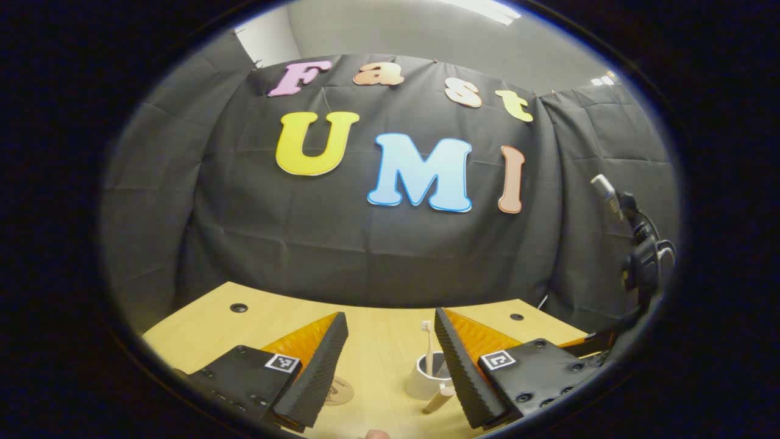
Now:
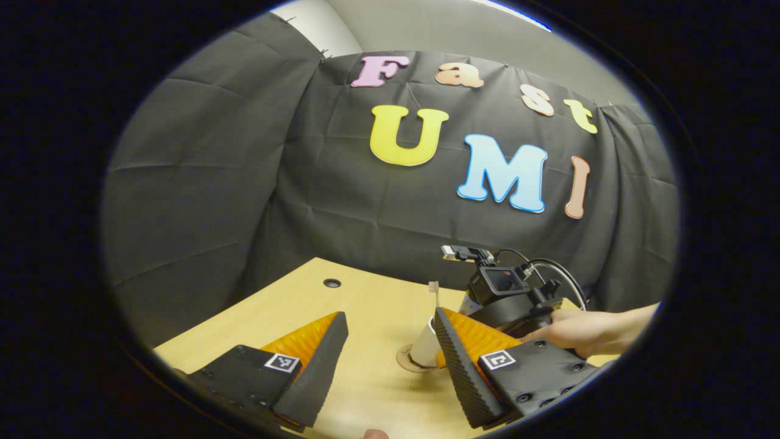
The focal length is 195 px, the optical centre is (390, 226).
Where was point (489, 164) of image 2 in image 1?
[403, 164]
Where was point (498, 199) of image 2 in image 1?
[415, 201]
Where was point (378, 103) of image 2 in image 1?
[289, 111]
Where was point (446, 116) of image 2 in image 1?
[356, 117]
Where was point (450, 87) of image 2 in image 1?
[367, 87]
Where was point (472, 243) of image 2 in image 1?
[390, 255]
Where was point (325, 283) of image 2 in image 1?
[232, 308]
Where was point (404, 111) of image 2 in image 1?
[313, 116]
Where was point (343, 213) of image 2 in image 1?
[251, 232]
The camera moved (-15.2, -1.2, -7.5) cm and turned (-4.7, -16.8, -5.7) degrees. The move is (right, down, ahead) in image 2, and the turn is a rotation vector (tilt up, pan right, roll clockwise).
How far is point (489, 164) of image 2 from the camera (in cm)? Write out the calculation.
Same point in image 1: (403, 164)
Lens distortion: too large to triangulate
Depth ≈ 76.7 cm
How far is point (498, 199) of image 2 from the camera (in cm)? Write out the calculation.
Same point in image 1: (415, 201)
Lens distortion: too large to triangulate
Depth ≈ 77.8 cm
